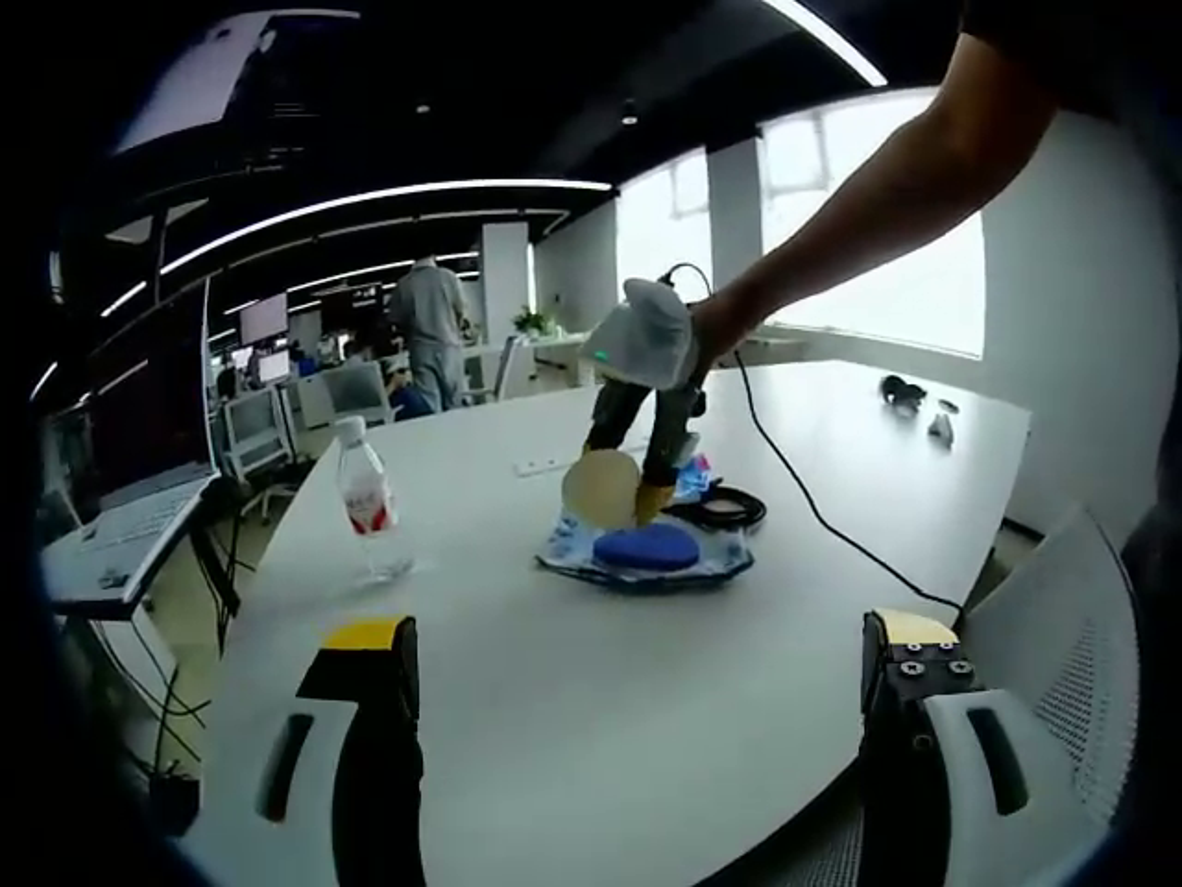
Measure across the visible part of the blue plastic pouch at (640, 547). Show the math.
Actual size: about 10.9 cm
Opposite edges: (593, 547), (699, 547)
Apparent size = 699 - 593 = 106 px
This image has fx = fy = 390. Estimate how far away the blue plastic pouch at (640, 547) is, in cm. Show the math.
Distance = focal length * actual size / apparent size = 390 * 10.9 / 106 = 40.1 cm
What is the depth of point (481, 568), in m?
0.385
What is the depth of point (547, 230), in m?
5.887
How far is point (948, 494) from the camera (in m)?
0.467
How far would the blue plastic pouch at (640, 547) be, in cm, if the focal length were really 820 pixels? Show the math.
Distance = focal length * actual size / apparent size = 820 * 10.9 / 106 = 84.3 cm
